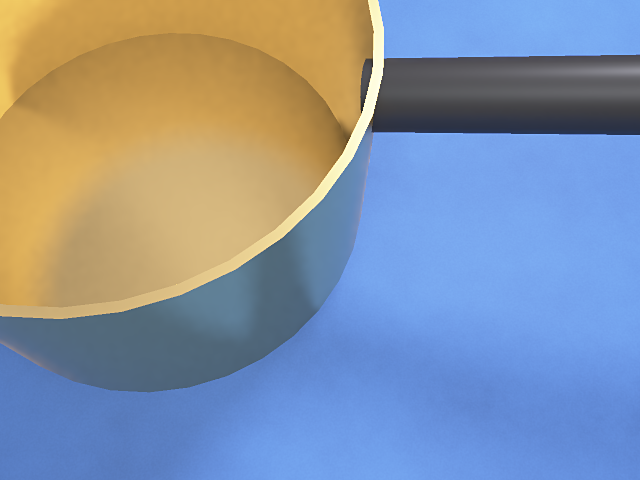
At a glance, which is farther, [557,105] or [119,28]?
[119,28]

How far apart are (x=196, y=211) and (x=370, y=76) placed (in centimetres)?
11.1

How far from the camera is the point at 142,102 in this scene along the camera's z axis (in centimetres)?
31.1

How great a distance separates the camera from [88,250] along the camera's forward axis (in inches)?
11.15

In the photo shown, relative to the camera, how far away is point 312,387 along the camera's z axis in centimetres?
26.4

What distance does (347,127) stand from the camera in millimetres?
293

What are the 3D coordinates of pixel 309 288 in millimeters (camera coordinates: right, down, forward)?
(-4, 16, 242)

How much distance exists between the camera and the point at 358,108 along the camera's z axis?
26.1cm

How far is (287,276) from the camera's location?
0.695ft

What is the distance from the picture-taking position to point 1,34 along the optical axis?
287 millimetres

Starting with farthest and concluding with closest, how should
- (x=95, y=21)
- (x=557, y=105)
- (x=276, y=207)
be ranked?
1. (x=95, y=21)
2. (x=276, y=207)
3. (x=557, y=105)

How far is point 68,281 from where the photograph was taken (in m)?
0.278

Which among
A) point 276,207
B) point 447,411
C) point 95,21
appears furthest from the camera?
point 95,21

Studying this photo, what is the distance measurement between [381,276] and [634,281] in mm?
98

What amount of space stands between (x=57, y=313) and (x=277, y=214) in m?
0.125

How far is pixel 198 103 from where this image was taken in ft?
1.020

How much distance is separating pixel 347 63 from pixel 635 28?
15.3cm

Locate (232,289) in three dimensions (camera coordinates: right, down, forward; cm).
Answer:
(-2.3, 1.3, 19.2)

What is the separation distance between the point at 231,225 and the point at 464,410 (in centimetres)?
11.3

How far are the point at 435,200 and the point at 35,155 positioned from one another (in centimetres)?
16.7

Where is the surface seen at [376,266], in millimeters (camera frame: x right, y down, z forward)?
(22, 10, 283)

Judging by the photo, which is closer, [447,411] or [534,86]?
[534,86]
